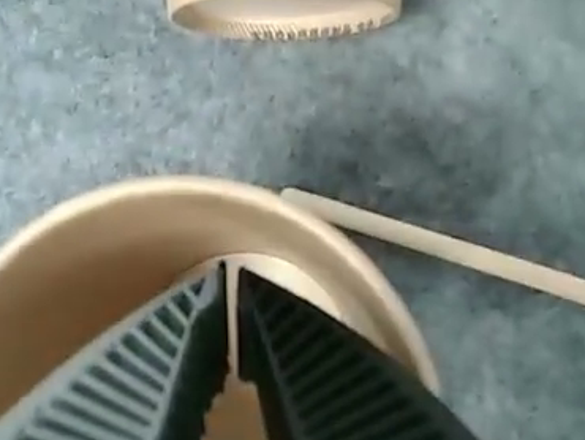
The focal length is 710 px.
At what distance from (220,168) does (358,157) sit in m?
0.034

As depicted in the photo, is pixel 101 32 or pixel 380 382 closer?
pixel 380 382

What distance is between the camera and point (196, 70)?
0.175 meters

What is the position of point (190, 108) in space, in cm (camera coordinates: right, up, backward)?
(-2.5, 2.8, -17.5)

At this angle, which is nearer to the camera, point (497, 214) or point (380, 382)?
point (380, 382)

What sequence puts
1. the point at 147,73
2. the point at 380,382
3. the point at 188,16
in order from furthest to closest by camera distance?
1. the point at 147,73
2. the point at 188,16
3. the point at 380,382

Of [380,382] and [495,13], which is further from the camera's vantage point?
[495,13]

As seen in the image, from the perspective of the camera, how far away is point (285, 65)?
17.2 cm

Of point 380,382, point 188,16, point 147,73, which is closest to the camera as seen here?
point 380,382

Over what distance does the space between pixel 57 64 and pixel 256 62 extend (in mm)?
51

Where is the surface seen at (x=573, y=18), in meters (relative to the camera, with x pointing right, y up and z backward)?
(0.065, 0.047, -0.163)

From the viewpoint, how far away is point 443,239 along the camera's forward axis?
162 mm

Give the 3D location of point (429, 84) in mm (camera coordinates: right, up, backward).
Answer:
(32, 32, -167)

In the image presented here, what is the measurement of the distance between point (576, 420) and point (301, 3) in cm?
11.1

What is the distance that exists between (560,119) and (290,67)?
0.064 m

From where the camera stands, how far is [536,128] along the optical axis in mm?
164

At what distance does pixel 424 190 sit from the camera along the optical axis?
0.547 feet

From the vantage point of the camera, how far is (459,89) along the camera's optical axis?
166 millimetres

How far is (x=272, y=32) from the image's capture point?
17.1 cm

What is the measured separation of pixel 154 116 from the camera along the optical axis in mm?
176

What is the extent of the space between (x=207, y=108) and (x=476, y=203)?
6.8 cm

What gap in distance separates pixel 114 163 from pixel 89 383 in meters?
0.090

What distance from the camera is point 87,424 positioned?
3.50 inches
